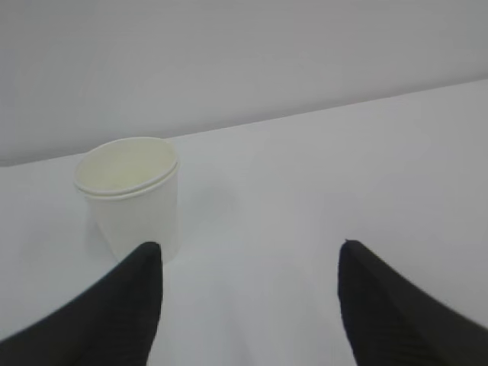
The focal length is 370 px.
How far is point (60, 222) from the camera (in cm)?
34.3
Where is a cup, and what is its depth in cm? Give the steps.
Location: (130, 195)
Edges: (85, 196), (176, 199)
Size in pixels = sqrt((176 - 85)**2 + (199 - 196)**2) = 91 px
True size ~ 6.0 cm
Depth = focal length * true size / size in pixels = 370 * 6.0 / 91 = 24.4 cm
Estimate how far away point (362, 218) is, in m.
0.328
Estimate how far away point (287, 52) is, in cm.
47.4
